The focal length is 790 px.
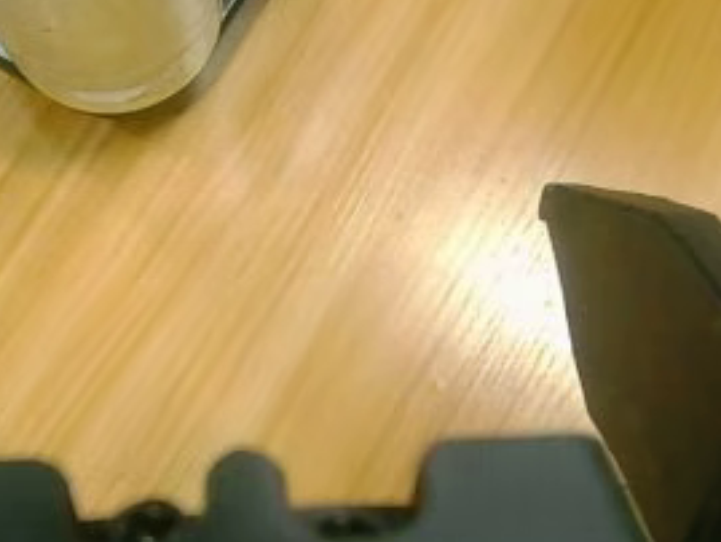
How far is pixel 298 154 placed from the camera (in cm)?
25.4

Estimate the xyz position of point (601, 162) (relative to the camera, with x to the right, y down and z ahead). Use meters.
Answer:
(0.074, -0.034, 0.263)

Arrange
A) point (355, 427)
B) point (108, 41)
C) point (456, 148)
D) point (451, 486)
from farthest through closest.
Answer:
point (456, 148) → point (355, 427) → point (108, 41) → point (451, 486)

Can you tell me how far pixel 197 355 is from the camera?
23.5cm

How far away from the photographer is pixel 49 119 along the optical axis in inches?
9.75

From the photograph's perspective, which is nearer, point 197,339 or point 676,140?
point 197,339

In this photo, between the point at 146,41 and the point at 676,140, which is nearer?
the point at 146,41

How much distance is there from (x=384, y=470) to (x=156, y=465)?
2.61 inches

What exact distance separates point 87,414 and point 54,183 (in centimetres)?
7.4

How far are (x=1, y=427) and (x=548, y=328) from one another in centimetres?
16.6

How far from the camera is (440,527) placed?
53 millimetres

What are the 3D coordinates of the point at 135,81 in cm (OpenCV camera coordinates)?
(-6.3, -5.3, 21.8)

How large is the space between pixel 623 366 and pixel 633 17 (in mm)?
205

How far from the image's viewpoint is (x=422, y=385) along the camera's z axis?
0.788ft

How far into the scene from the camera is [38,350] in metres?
0.23

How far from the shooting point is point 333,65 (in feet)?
0.86

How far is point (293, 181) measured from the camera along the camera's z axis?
0.825 feet

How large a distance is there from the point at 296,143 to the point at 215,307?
0.193 feet

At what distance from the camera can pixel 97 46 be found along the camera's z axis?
0.20 metres

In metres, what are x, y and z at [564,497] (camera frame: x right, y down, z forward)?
(0.014, 0.015, 0.056)

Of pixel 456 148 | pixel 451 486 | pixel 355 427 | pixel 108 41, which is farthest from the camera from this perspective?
pixel 456 148

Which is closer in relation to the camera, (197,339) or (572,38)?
(197,339)

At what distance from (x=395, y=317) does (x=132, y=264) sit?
0.08 metres
